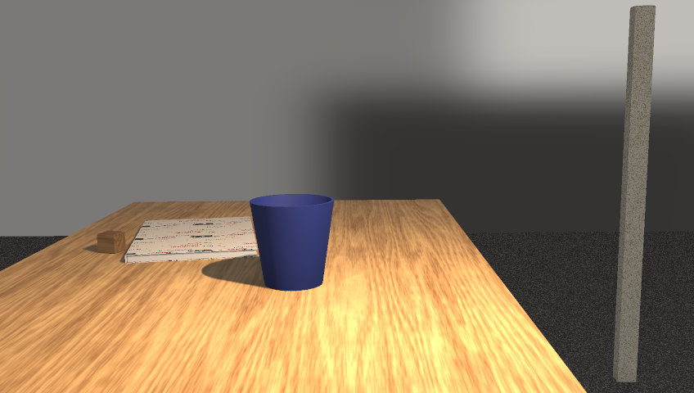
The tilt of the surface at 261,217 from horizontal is 81 deg.
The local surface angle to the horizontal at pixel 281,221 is 81 deg.
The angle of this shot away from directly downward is 81 deg.
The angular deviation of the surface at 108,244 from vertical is 0 deg.
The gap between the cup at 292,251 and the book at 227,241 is 0.103 meters.
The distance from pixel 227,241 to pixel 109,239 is 0.153 meters.
